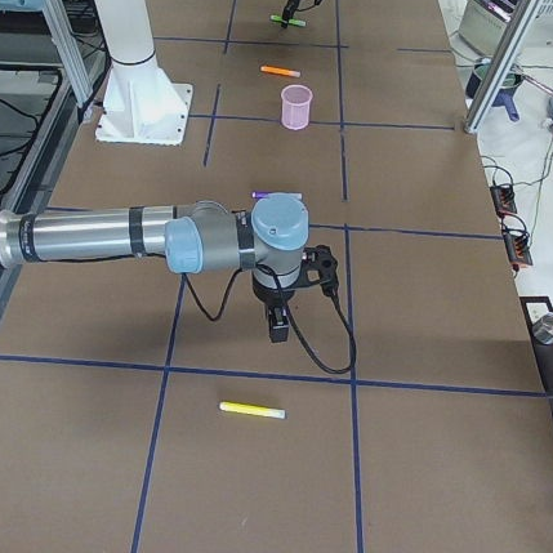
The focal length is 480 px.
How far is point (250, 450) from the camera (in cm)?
93.2
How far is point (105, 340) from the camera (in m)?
1.061
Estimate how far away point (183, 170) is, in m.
1.356
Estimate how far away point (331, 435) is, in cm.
94.9
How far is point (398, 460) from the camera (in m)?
0.921
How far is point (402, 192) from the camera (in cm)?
131.2
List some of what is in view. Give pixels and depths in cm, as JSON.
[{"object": "orange highlighter pen", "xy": [266, 68], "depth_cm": 161.2}, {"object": "yellow highlighter pen", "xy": [232, 407], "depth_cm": 97.0}, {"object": "blue pot with lid", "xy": [513, 79], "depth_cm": 163.6}, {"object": "orange black power strip", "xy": [517, 242], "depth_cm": 129.2}, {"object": "pink mesh pen holder", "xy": [295, 107], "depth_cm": 138.3}, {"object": "steel cup", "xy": [551, 328], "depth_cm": 110.0}]
